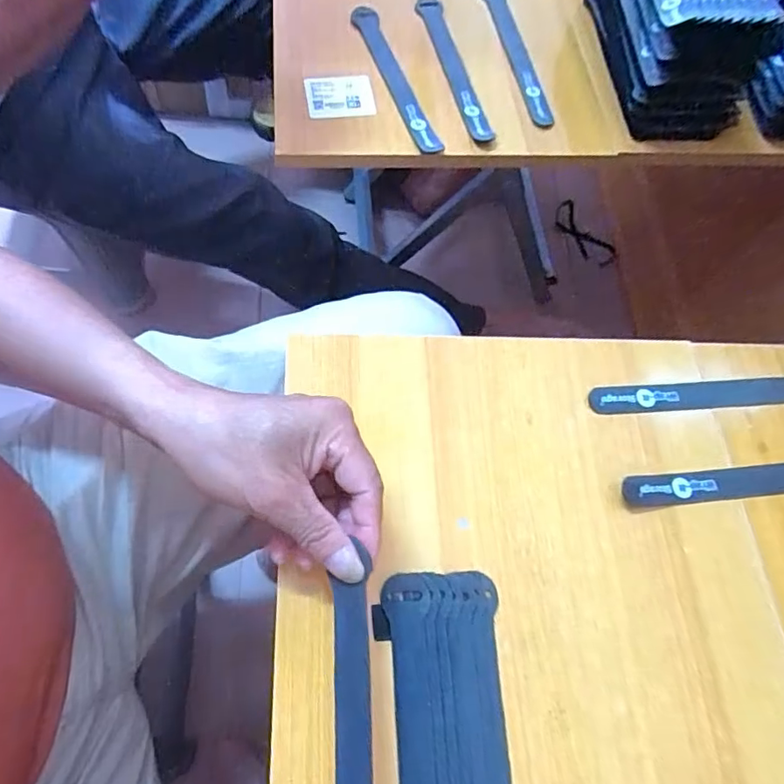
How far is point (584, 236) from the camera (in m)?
1.049
